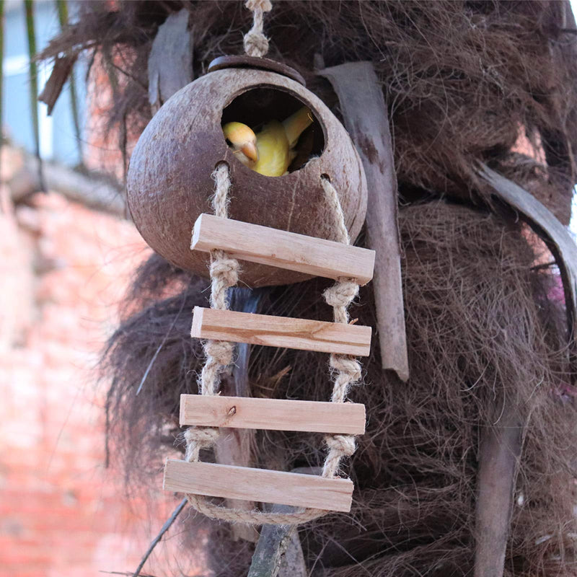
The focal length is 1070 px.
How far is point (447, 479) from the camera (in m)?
0.71
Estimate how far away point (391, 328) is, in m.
0.67
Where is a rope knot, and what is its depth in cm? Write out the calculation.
Location: (341, 293)
Edge pixels: (325, 300), (358, 285)
Span in pixels = √((358 − 325)² + (300 − 285)²) = 36 px
Actual span ≈ 2.0 cm
Depth = focal length × actual span / span in pixels = 1070 × 2.0 / 36 = 59.4 cm
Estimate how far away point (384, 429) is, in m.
0.70
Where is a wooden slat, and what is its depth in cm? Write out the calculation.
Location: (259, 485)
Edge pixels: (165, 474), (351, 495)
Span in pixels = √((351 − 165)² + (495 − 474)²) = 187 px
Actual span ≈ 9.9 cm
Depth = focal length × actual span / span in pixels = 1070 × 9.9 / 187 = 56.6 cm
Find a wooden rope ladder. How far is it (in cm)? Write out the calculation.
Location: (280, 336)
Edge pixels: (260, 523), (323, 180)
Span in pixels = √((323 − 260)² + (523 − 180)²) = 349 px
Actual span ≈ 18.7 cm
Depth = focal length × actual span / span in pixels = 1070 × 18.7 / 349 = 57.3 cm
